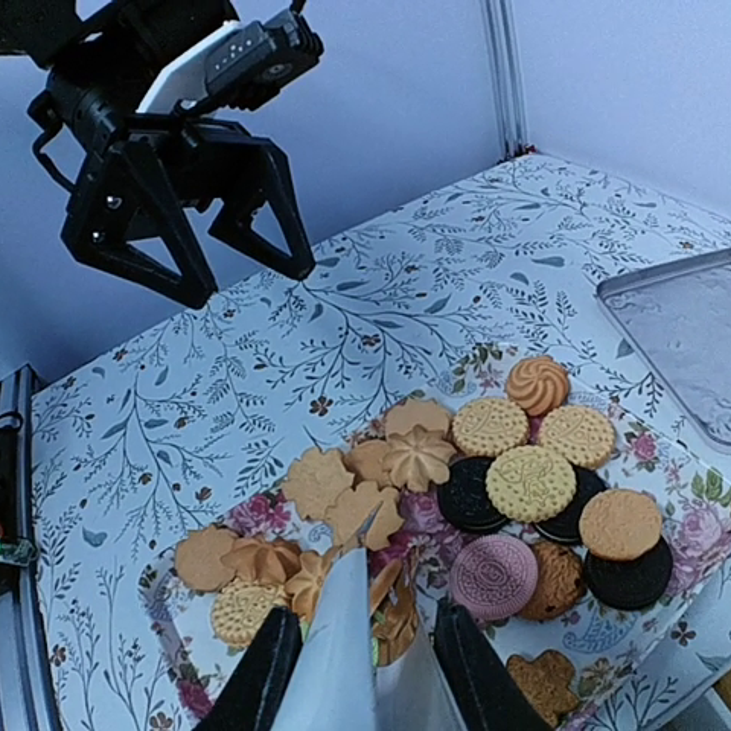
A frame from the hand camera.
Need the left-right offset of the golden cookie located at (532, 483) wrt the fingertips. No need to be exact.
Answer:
Around 0.09 metres right.
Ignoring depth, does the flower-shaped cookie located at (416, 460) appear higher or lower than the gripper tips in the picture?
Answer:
The flower-shaped cookie located at (416, 460) is higher in the picture.
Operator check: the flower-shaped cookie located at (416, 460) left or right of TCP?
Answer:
Confirmed: right.
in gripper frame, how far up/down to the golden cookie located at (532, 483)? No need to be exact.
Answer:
Move 0.08 metres down.
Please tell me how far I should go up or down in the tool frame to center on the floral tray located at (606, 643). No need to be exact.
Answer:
The floral tray is 0.12 metres down.
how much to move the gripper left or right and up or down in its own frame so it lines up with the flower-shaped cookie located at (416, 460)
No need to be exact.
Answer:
Shift 0.03 metres right and 0.08 metres down.
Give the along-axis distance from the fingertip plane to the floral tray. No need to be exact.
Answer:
Looks like 0.06 metres.
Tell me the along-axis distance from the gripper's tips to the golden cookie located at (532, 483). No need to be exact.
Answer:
The golden cookie located at (532, 483): 0.14 metres.
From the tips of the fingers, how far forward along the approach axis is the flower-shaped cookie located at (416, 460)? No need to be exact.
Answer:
It's 0.17 metres.
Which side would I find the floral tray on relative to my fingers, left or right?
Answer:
Hmm, right.
